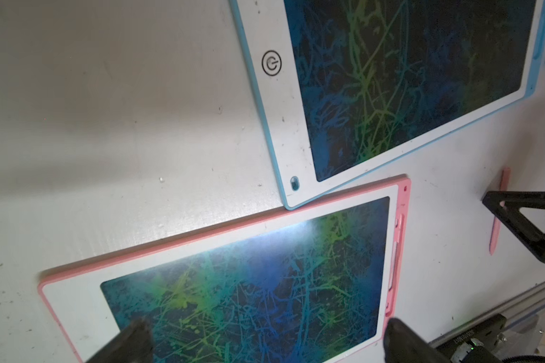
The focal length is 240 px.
What's the sideways correction so the jaws line up with the stylus near column 495, row 237?
[A] right 306 millimeters
[B] left 306 millimeters
Answer: A
What distance along the pointing axis separates the jaws from the pink tablet near column 249, row 279?
[A] 82 millimeters
[B] 33 millimeters
[C] 21 millimeters
[D] 52 millimeters
Answer: A
Is it a move to the right to line the TCP up with the pink tablet near column 249, row 279?
[A] No
[B] Yes
Answer: A
What advance is still needed to bring the fingertips level with the stylus near column 495, row 237?
[A] 127 millimeters
[B] 311 millimeters
[C] 199 millimeters
Answer: C
